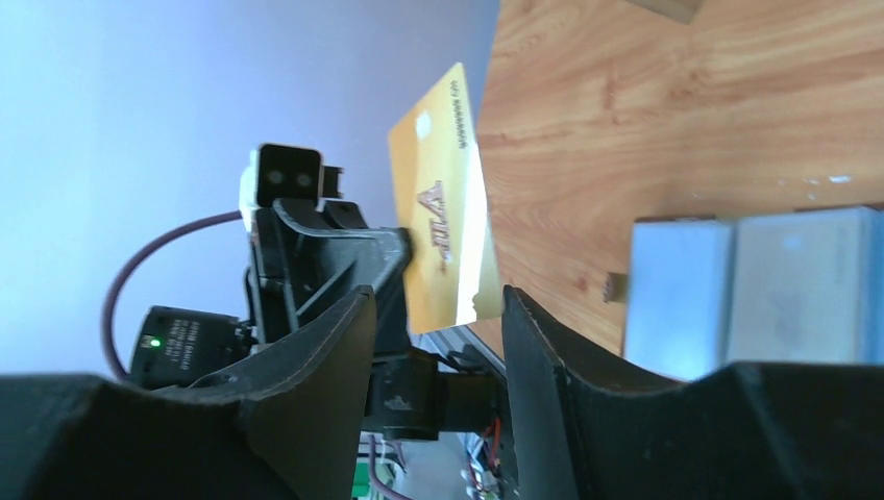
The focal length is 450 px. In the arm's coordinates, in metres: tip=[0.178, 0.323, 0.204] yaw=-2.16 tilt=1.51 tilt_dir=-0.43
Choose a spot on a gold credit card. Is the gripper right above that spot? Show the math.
Gold credit card: pixel (452, 275)
Where the gripper would land: (446, 305)
Gap right in the picture ≈ 0.008 m
Gap up in the picture ≈ 0.008 m
Picture right, in the arm's axes = (cos(yaw), sin(yaw)) = (cos(-2.16), sin(-2.16)) = (-0.556, -0.831)
Picture up, in the arm's axes = (-sin(yaw), cos(yaw)) = (0.831, -0.556)
Move = gap right * picture right + gap up * picture up = 0.008 * (-0.556, -0.831) + 0.008 * (0.831, -0.556) = (0.002, -0.011) m
New position = tip + move = (0.178, 0.323) + (0.002, -0.011) = (0.180, 0.312) m
Length of the move = sqrt(0.002^2 + (-0.011)^2) = 0.011 m
Lined up (within 0.02 m)? 0.011 < 0.02, so yes
